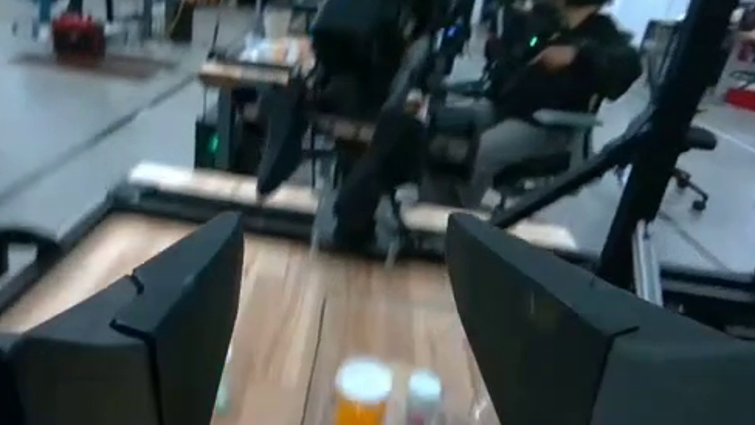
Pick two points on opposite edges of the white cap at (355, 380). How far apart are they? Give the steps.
Actual span: about 4.6 cm
Opposite edges: (335, 380), (391, 380)
Span in pixels = 391 - 335 = 56 px
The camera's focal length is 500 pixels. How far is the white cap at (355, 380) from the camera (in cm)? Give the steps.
Distance = focal length * actual span / span in pixels = 500 * 4.6 / 56 = 41.1 cm
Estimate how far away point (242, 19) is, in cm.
509.1
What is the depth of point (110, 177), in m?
2.689
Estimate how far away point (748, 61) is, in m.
4.579
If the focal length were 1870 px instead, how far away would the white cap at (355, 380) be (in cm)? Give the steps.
Distance = focal length * actual span / span in pixels = 1870 * 4.6 / 56 = 153.6 cm
